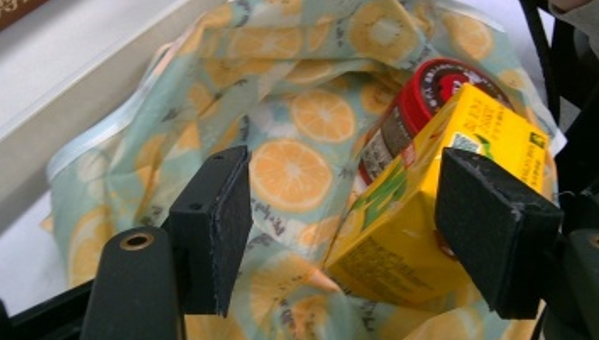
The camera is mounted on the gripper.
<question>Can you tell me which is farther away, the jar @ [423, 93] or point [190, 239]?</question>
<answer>The jar @ [423, 93]</answer>
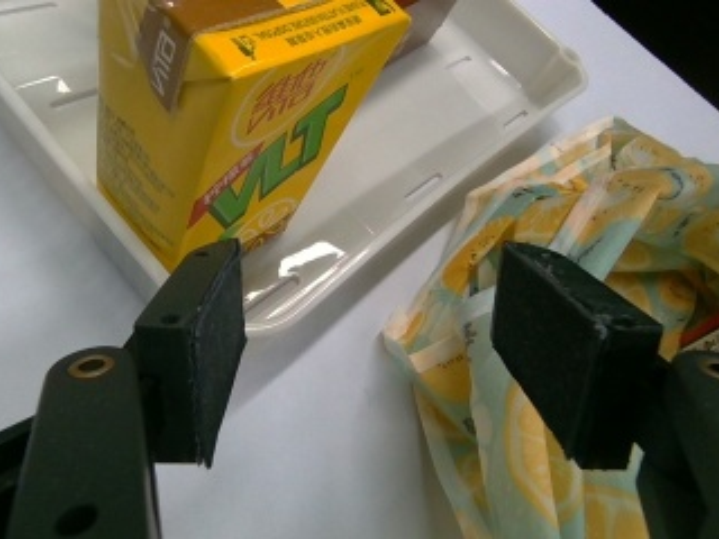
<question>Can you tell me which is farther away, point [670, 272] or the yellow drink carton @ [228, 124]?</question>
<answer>Point [670, 272]</answer>
